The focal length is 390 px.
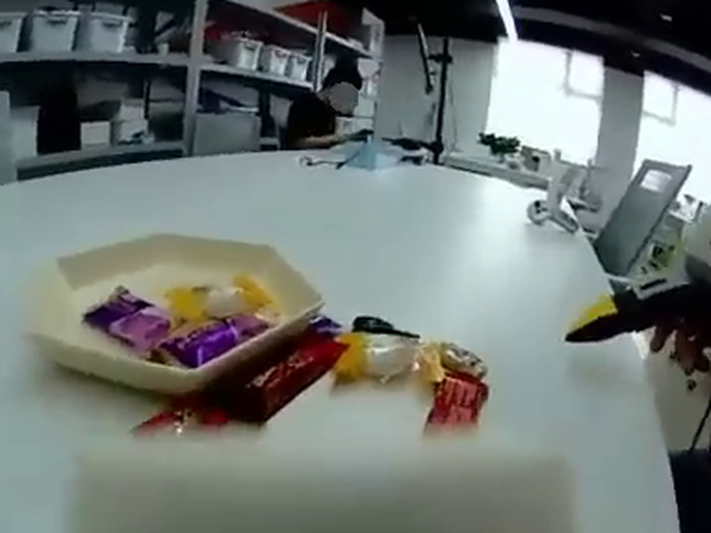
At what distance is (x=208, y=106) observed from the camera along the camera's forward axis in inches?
115.35

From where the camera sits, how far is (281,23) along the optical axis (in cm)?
279.9

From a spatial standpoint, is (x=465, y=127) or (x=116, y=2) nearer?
(x=116, y=2)

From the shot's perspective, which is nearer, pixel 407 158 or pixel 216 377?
pixel 216 377

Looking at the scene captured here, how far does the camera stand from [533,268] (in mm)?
505

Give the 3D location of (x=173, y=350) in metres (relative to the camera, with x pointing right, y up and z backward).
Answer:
(-0.103, -0.048, -0.203)

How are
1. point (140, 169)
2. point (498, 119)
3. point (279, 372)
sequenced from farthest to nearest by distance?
point (498, 119) > point (140, 169) > point (279, 372)

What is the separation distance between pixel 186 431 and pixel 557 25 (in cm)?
593.6

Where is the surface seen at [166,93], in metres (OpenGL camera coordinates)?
(-1.425, 1.347, -2.555)

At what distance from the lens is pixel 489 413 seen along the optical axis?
21.9 centimetres

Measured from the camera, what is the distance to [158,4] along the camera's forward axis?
2090mm

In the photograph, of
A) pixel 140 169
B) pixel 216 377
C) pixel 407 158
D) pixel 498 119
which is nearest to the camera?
pixel 216 377

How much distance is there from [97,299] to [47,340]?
0.345 ft

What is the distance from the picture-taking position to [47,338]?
16.0cm

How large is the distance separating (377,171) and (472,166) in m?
2.120

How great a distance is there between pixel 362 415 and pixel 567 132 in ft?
18.154

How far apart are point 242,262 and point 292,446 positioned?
0.643 ft

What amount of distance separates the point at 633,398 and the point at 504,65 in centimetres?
562.3

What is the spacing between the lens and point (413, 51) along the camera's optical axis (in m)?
4.809

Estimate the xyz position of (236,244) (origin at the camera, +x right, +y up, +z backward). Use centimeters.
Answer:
(-10.6, 2.0, -34.0)

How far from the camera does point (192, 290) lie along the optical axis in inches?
10.28

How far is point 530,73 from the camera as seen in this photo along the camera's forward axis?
179.17 inches
